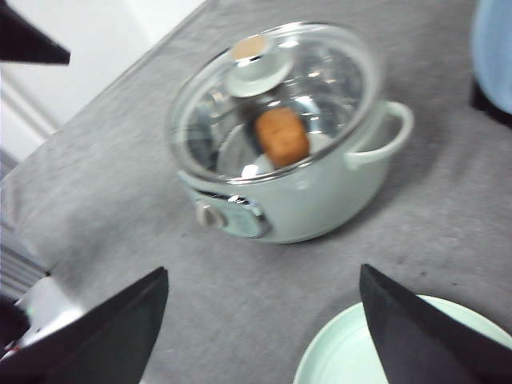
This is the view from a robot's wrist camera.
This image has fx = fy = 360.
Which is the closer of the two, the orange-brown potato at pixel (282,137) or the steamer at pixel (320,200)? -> the steamer
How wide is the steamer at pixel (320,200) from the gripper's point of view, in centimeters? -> 22.7 centimeters
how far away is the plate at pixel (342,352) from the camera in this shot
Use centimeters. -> 33.2 centimeters
